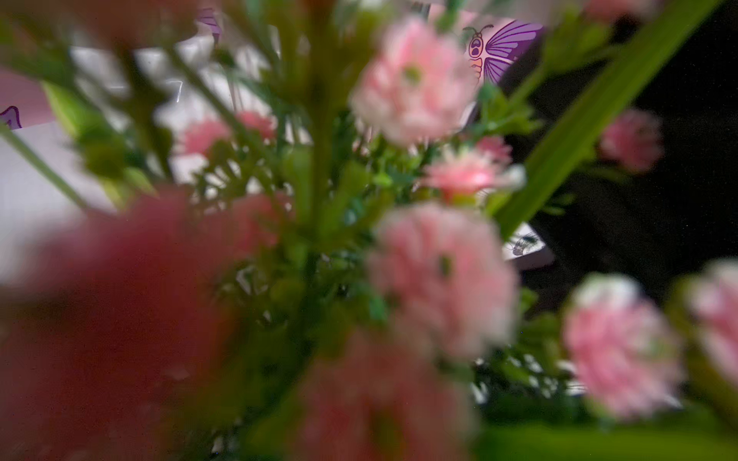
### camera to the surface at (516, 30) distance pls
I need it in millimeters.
435 millimeters

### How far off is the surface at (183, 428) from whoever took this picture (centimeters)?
5.1 centimeters

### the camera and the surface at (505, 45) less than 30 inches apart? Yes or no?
Yes

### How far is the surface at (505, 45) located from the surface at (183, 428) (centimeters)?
60.0 centimeters

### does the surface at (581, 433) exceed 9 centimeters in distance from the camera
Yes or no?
No

